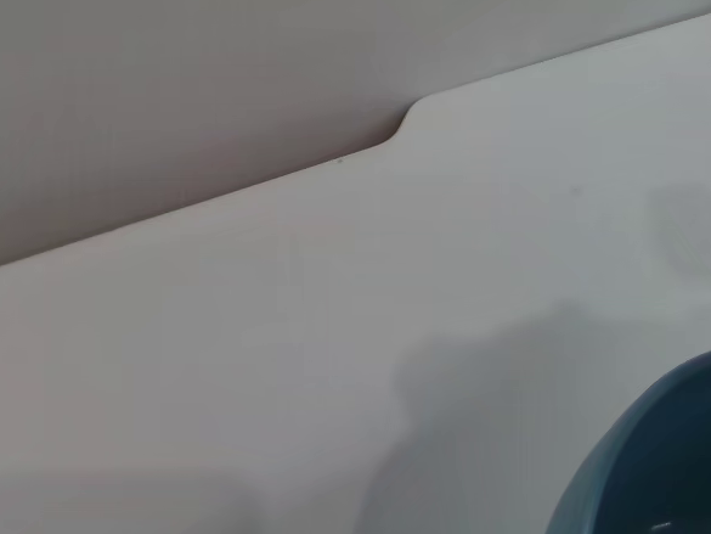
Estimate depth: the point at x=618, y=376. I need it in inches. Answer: 13.2 inches
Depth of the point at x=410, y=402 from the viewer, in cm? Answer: 30.1 centimetres
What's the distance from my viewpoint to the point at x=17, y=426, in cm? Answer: 25.6 centimetres
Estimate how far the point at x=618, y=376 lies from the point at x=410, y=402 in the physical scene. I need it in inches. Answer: 4.0 inches
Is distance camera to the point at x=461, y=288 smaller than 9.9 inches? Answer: no
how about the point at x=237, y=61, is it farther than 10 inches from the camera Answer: yes
